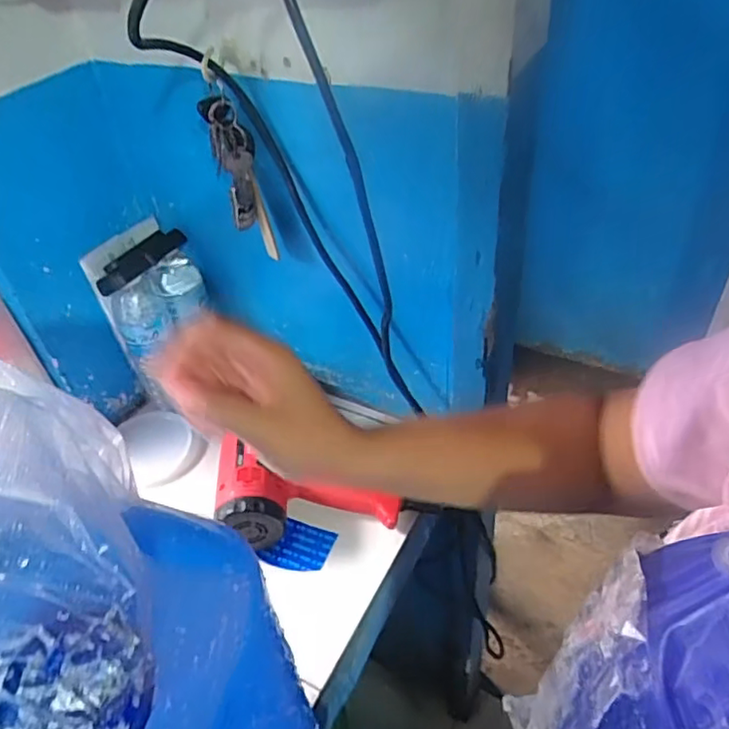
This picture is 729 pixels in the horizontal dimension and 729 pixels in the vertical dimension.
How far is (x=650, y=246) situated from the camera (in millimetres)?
1527

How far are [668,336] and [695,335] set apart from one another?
8.2 cm

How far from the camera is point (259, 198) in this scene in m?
0.590

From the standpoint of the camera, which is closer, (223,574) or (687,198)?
(223,574)

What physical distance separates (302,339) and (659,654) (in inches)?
21.55

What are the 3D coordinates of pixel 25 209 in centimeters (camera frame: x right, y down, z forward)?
(-33.1, -15.1, 58.8)

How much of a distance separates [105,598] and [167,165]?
578 mm

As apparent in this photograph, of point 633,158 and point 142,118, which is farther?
point 633,158

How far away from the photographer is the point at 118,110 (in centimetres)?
59.6

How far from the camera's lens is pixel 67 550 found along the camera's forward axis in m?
0.163

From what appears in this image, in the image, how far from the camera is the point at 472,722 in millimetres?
1182

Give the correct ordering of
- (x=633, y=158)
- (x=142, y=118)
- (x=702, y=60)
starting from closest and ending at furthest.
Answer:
(x=142, y=118) < (x=702, y=60) < (x=633, y=158)

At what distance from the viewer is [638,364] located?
1.880 metres

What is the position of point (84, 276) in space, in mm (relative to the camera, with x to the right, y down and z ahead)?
(-308, -97, 663)

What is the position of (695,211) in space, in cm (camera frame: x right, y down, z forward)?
(80.4, -37.1, 146.2)

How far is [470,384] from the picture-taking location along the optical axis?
0.586m

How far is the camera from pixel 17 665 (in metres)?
0.143

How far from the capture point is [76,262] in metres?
0.651

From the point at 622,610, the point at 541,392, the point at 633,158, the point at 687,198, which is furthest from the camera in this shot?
the point at 541,392

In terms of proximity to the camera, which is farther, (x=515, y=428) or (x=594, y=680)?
(x=515, y=428)

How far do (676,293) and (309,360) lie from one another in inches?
53.16

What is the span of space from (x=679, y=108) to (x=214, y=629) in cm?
136.6

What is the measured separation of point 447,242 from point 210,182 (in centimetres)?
28.4
